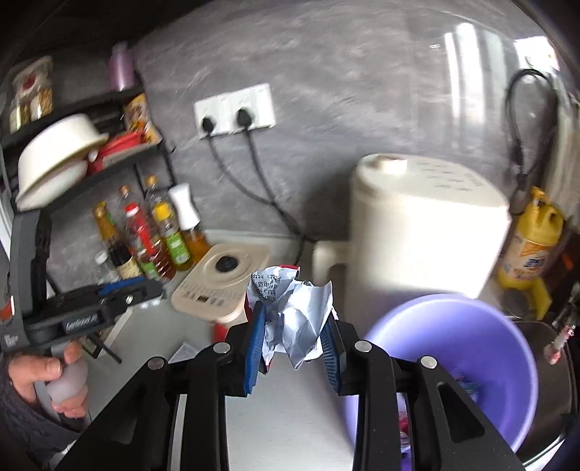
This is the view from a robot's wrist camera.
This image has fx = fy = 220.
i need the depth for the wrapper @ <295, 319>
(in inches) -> 4.1 inches
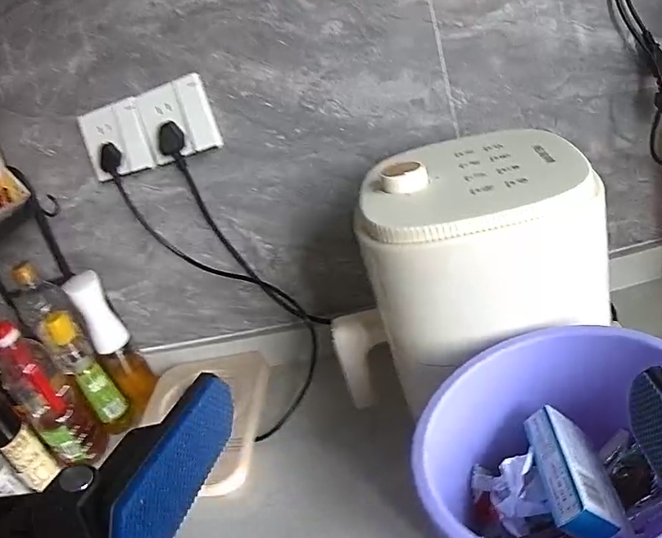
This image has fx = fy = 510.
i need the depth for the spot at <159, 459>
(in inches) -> 3.3 inches
